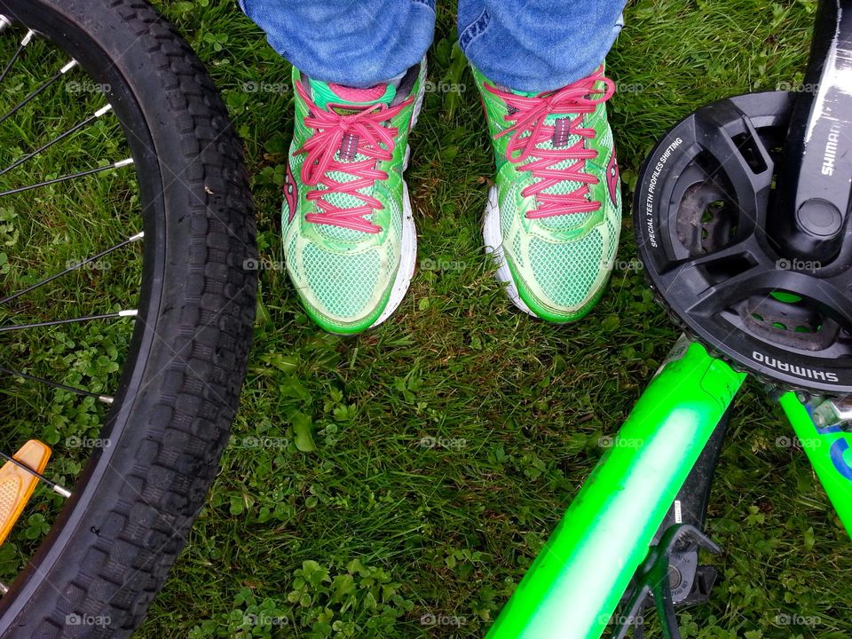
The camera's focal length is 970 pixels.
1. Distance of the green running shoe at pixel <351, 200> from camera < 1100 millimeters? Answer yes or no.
Yes.
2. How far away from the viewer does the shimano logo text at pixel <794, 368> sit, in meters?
0.61 meters.
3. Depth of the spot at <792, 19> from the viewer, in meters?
0.89 meters.
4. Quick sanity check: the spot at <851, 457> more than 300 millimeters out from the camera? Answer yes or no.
Yes.
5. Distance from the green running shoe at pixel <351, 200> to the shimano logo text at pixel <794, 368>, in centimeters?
36 centimeters.
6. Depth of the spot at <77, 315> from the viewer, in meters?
0.82 meters.
